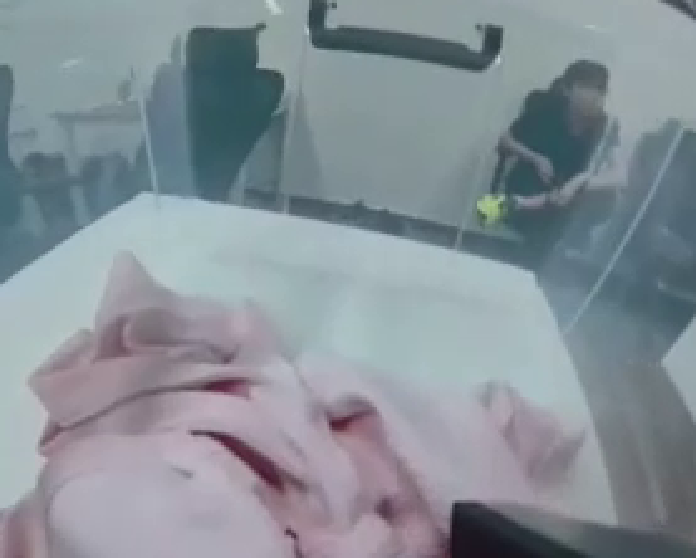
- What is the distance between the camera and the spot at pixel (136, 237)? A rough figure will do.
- 43 centimeters
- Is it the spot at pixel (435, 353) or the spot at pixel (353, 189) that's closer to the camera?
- the spot at pixel (435, 353)
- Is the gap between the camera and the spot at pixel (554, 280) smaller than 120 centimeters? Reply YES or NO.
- YES
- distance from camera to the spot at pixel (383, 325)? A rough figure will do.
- 38 centimeters
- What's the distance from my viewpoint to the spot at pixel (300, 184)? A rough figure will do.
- 50 centimeters
